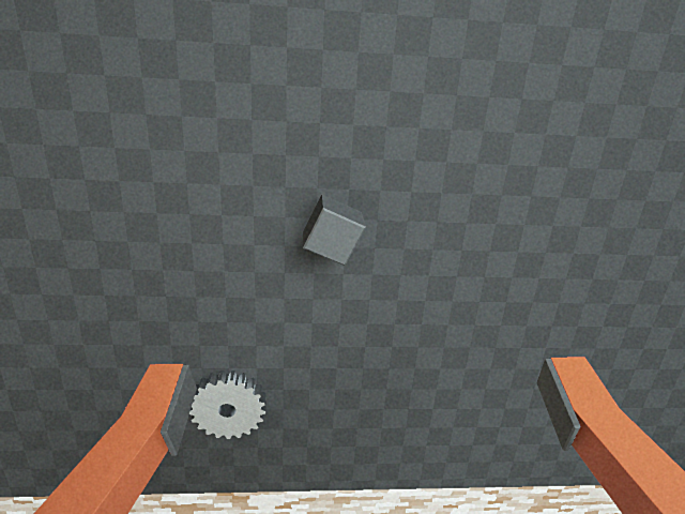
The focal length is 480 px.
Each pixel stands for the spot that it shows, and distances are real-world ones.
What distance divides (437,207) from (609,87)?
0.083 m

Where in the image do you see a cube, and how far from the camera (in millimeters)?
(333,229), 190 millimeters

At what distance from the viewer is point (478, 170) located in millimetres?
204

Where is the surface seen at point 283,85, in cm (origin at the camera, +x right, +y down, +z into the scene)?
(-2.3, -6.6, 18.3)

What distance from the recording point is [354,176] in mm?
201

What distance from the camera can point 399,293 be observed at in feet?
0.743

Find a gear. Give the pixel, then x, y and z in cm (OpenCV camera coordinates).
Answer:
(232, 394), at (-5.4, 6.8, 23.5)

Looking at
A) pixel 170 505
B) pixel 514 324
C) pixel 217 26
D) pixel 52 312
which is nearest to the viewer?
pixel 217 26

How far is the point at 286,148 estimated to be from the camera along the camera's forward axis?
19.4 centimetres

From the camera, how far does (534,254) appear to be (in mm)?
223

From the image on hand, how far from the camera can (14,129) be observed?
18.3 centimetres

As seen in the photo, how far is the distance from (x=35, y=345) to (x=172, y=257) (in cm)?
8.2

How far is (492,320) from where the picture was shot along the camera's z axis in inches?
9.33

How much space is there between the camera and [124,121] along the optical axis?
0.607ft

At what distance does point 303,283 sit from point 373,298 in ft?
0.111

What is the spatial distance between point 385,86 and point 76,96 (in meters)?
0.118

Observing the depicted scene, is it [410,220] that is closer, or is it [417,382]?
[410,220]

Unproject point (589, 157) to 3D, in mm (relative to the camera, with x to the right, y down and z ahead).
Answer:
(106, -43, 205)

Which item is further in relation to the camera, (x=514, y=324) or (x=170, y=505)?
(x=170, y=505)
